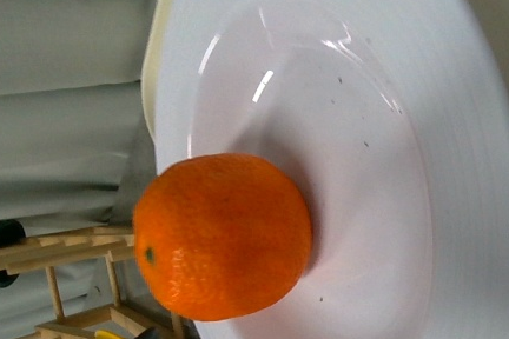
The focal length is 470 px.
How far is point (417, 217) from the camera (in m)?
0.166
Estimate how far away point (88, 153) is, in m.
0.430
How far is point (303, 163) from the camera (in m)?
0.212
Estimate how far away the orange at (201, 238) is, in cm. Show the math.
True size ≈ 7.5 cm
Endpoints: (135, 250), (310, 221)
Size in pixels = √((310 − 135)² + (250 − 221)²) = 177 px
Depth = focal length × true size ÷ size in pixels = 470 × 7.5 ÷ 177 = 19.9 cm
